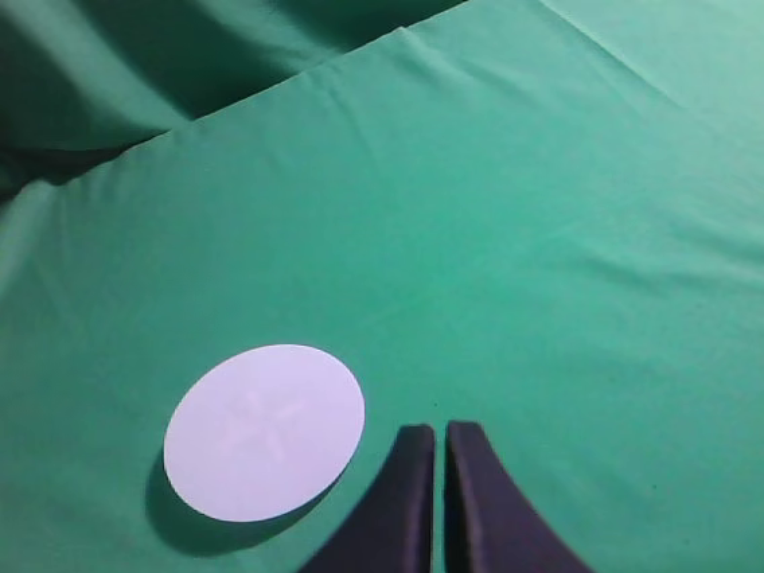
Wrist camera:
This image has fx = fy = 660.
the white round plate grasp width:
118 millimetres
the white round plate distance from lens:
391 millimetres
